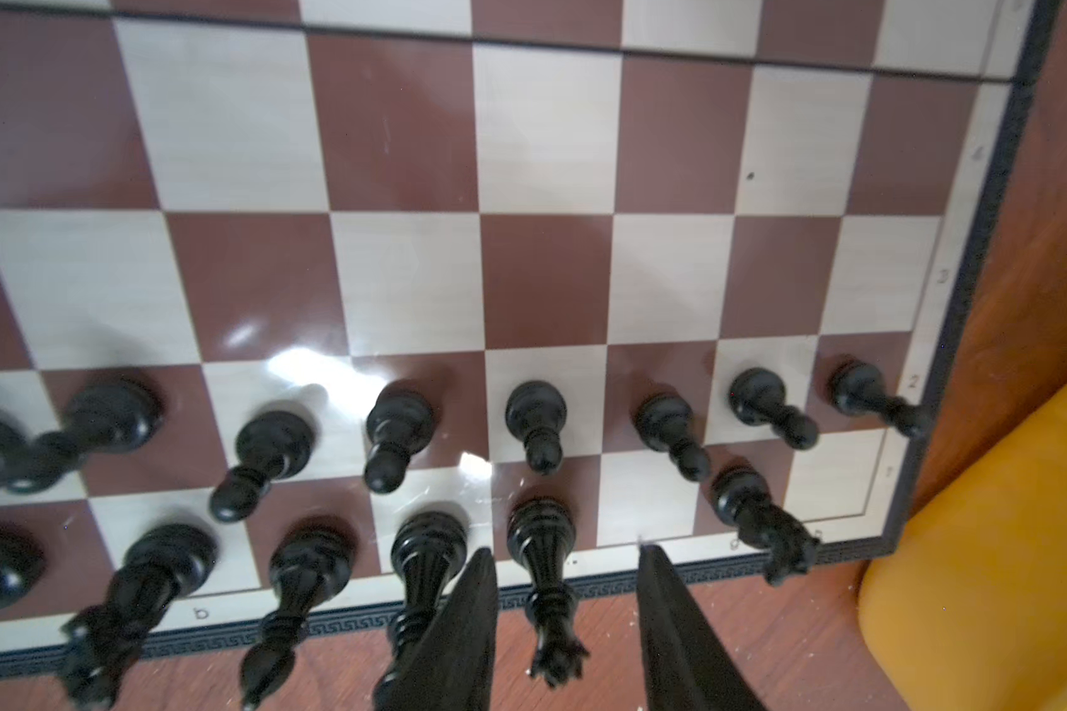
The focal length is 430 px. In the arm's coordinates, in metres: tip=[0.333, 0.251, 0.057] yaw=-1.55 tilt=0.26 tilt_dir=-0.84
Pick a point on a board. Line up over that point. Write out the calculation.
Board: at (317, 195)
Where the gripper would land: (543, 491)
Error right in the picture ≈ -0.046 m
Error up in the picture ≈ 0.075 m
Picture right, in the arm's axes = (cos(yaw), sin(yaw)) = (cos(-1.55), sin(-1.55)) = (0.021, -1.000)
Picture up, in the arm's axes = (-sin(yaw), cos(yaw)) = (1.000, 0.021)
Move = error right × picture right + error up × picture up = -0.046 × (0.021, -1.000) + 0.075 × (1.000, 0.021) = (0.074, 0.048) m
Goal = tip + move = (0.333, 0.251) + (0.074, 0.048) = (0.407, 0.299) m
Length of the move = √(0.074² + 0.048²) = 0.088 m
Already lined up (within 0.02 m)? 0.088 ≥ 0.02, so no
